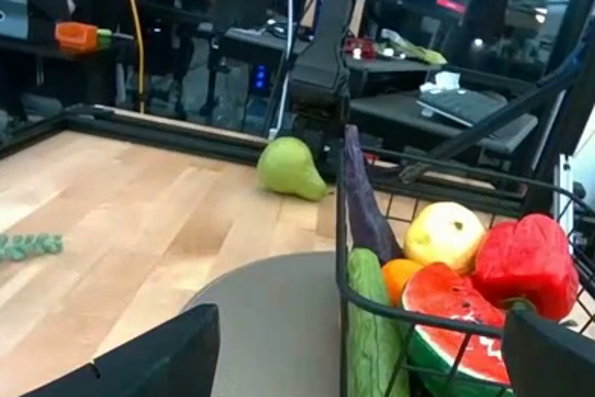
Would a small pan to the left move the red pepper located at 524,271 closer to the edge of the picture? yes
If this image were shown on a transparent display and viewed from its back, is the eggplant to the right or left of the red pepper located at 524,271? right
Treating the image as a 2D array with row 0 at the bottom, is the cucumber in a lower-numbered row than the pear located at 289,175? yes
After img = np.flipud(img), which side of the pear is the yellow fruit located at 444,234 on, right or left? right
